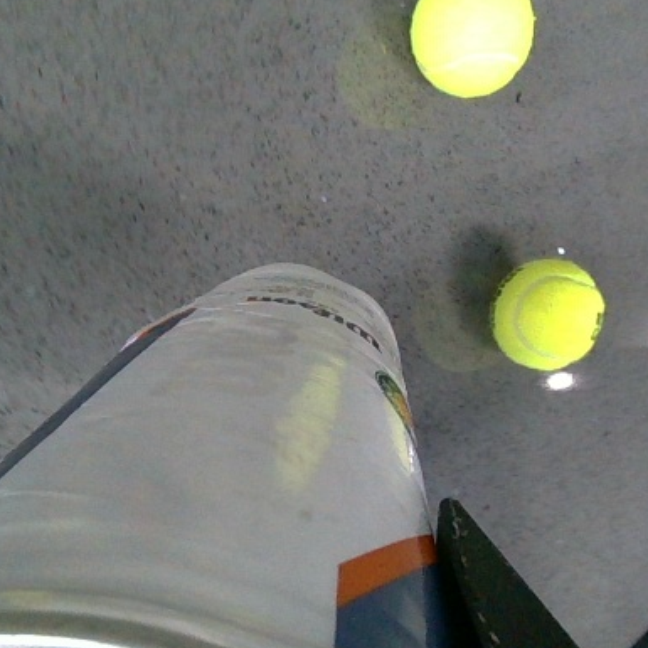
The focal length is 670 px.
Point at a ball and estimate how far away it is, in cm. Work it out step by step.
Pixel: (475, 22)
Edge pixels: (411, 35), (532, 35)
Apparent size = 532 − 411 = 121 px
Real size ≈ 6.3 cm
Distance from the camera = focal length × real size / apparent size = 670 × 6.3 / 121 = 34.9 cm
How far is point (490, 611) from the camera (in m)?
0.07
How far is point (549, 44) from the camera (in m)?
0.47
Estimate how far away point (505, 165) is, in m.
0.44
